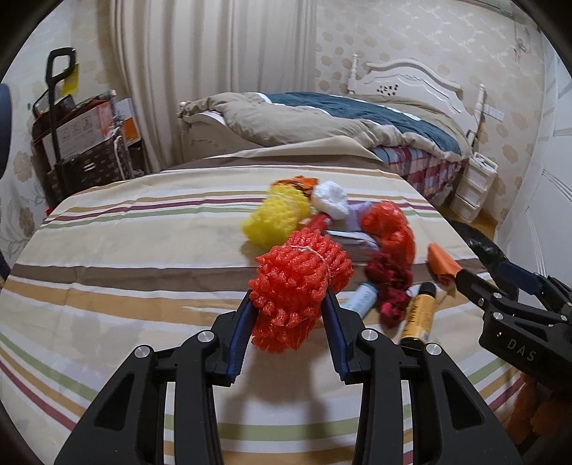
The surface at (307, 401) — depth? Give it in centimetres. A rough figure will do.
12cm
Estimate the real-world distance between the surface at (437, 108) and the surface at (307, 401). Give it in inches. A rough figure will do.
94in
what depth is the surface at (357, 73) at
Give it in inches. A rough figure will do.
78in
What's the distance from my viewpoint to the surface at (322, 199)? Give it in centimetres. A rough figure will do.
23cm
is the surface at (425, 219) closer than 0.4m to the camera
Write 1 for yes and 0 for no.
1
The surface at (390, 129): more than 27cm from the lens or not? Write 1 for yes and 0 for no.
1
